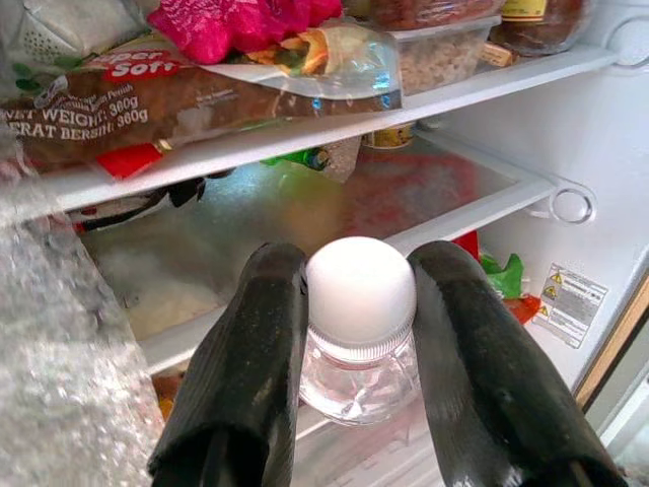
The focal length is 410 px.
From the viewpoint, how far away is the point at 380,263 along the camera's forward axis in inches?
3.71

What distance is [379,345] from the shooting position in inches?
3.53

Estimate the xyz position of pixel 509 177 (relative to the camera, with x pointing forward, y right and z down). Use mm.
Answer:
(510, 226, -83)

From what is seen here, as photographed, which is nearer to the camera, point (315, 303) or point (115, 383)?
point (315, 303)

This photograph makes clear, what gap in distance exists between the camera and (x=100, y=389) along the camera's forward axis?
0.187 m

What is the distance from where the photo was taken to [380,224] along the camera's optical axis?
0.468m

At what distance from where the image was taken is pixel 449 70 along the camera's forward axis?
12.27 inches

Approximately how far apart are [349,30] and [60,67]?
0.176 metres

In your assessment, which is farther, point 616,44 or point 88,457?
point 616,44

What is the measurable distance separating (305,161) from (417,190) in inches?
5.86

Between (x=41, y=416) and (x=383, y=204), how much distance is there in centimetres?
39.9

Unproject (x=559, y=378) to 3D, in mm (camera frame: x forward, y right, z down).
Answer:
(62, 35, 21)

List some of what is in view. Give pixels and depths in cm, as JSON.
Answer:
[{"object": "bottle", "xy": [360, 330], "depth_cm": 9.0}]

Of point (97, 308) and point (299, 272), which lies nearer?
point (299, 272)

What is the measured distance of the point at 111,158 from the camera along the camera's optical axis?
0.690ft

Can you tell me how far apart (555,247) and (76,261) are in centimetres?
53.3

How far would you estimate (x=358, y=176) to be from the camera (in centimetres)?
56.0

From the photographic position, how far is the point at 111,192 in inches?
8.43
